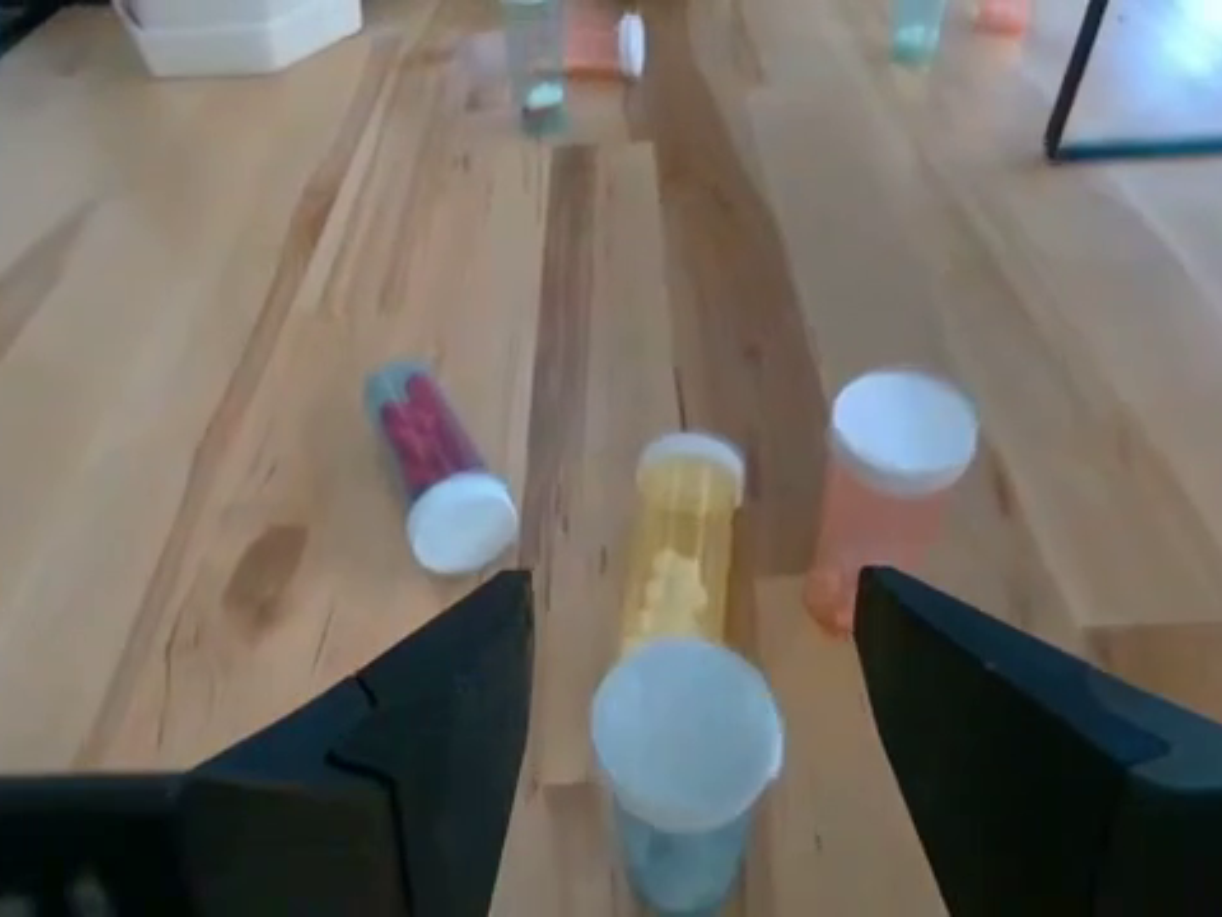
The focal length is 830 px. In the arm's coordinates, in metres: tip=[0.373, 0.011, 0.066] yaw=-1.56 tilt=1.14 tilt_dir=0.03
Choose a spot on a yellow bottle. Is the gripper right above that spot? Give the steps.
Yellow bottle: pixel (675, 551)
Spot straight below the gripper: (702, 830)
Error right in the picture ≈ -0.003 m
Error up in the picture ≈ 0.065 m
Picture right, in the arm's axes = (cos(yaw), sin(yaw)) = (cos(-1.56), sin(-1.56)) = (0.011, -1.000)
Picture up, in the arm's axes = (-sin(yaw), cos(yaw)) = (1.000, 0.011)
Move = error right × picture right + error up × picture up = -0.003 × (0.011, -1.000) + 0.065 × (1.000, 0.011) = (0.065, 0.004) m
Goal = tip + move = (0.373, 0.011) + (0.065, 0.004) = (0.438, 0.015) m
Length of the move = √(0.065² + 0.004²) = 0.065 m
Lined up (within 0.02 m)? 0.065 ≥ 0.02, so no
